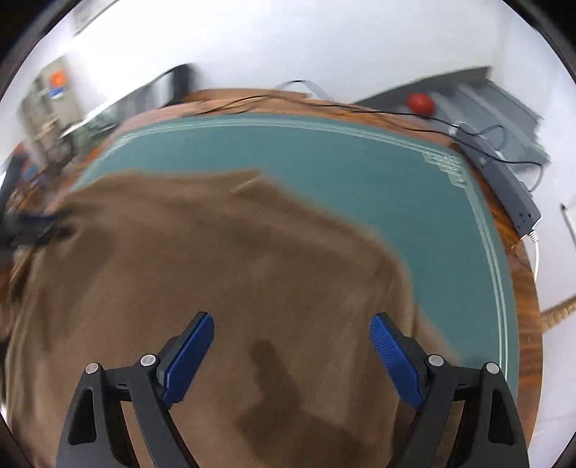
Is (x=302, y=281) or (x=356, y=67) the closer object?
(x=302, y=281)

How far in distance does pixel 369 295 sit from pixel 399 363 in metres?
0.078

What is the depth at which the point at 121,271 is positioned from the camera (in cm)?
15.5

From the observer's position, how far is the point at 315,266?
161 millimetres

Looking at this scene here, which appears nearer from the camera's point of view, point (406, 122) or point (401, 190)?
point (401, 190)

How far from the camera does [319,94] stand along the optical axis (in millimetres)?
1472

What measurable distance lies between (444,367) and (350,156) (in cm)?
25.0

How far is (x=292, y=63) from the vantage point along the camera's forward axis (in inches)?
49.43

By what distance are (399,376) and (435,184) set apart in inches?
9.71

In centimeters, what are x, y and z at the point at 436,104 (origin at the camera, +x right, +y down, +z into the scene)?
(113.2, -114.1, 115.9)

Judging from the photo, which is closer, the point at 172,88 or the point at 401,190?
the point at 401,190

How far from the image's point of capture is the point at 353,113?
1.078 ft

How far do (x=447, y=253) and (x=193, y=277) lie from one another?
224 millimetres

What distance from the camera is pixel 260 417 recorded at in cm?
10.5

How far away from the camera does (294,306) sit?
14.5 centimetres

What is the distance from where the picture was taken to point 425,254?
0.174 m

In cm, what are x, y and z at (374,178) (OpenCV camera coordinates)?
(9.3, -8.1, 22.6)
